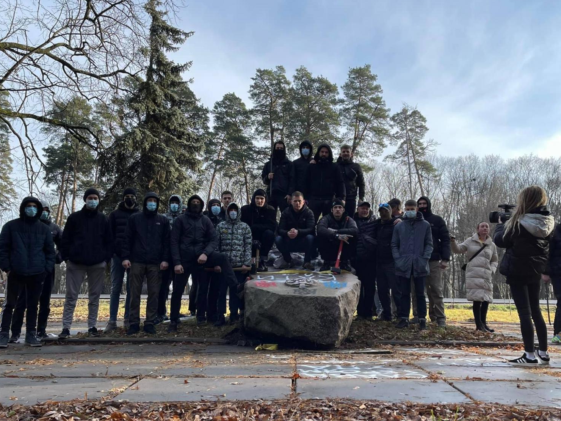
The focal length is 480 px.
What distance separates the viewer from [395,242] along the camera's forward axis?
842 cm

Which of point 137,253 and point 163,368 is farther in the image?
point 137,253

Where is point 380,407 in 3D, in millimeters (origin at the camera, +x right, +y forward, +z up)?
(662, 3064, -1303)

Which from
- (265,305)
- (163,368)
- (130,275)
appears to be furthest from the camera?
(130,275)

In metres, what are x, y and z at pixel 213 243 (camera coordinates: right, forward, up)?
(-1.13, 8.19, -0.57)

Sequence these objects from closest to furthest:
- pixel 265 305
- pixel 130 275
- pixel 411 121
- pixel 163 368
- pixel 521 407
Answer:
pixel 521 407, pixel 163 368, pixel 265 305, pixel 130 275, pixel 411 121

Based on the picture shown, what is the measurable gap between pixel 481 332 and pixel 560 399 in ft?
16.4

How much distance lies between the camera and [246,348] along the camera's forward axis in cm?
665

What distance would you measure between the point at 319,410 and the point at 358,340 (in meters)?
4.33

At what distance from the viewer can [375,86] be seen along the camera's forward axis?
29699 millimetres

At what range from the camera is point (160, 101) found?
71.0 feet

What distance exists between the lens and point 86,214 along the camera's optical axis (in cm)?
812

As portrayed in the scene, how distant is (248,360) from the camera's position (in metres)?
5.46

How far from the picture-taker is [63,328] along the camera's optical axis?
7.53 meters

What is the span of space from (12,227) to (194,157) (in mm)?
16257

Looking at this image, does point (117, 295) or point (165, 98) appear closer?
point (117, 295)

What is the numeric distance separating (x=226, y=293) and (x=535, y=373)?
576 cm

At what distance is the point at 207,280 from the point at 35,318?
9.15ft

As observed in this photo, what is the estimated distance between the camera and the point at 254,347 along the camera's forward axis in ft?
21.8

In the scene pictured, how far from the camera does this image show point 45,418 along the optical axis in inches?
116

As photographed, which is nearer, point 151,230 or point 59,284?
point 151,230

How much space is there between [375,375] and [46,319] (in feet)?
19.2

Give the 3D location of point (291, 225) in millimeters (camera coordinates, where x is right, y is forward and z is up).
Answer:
(195, 8450, -276)
